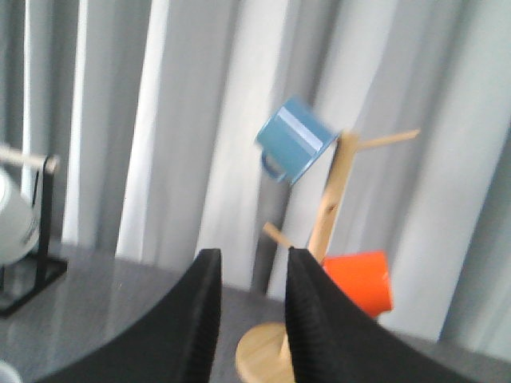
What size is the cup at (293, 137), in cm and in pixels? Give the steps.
True size: about 8.9 cm
Endpoints: (265, 169), (314, 115)
Size in the image = sqrt((314 - 265)^2 + (169 - 115)^2) = 73 px
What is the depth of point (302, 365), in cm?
9.5
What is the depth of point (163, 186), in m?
0.641
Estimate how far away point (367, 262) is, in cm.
45.1
